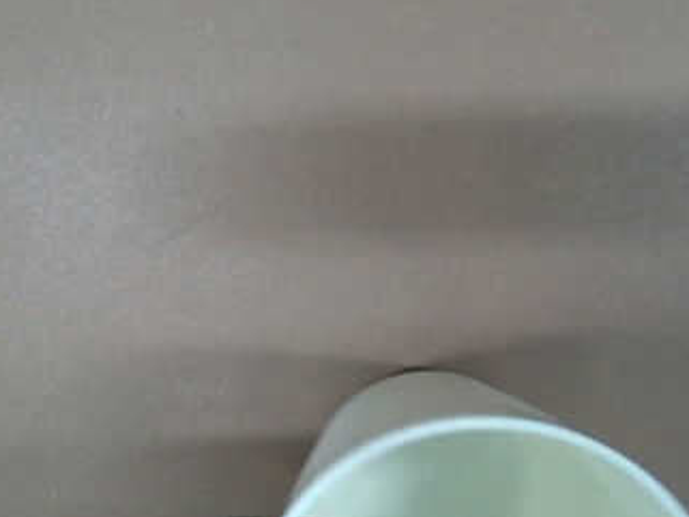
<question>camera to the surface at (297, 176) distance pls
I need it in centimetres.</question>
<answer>Approximately 20.3 centimetres.</answer>
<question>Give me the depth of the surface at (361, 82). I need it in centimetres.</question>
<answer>About 20.2 centimetres from the camera.</answer>
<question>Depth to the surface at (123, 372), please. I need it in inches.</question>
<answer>It's 8.1 inches away.</answer>
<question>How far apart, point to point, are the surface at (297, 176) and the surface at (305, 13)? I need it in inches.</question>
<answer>My estimate is 1.5 inches.</answer>
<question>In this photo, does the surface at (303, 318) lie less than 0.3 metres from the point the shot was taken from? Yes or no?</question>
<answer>yes</answer>
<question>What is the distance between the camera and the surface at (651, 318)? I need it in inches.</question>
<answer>About 8.2 inches from the camera.</answer>
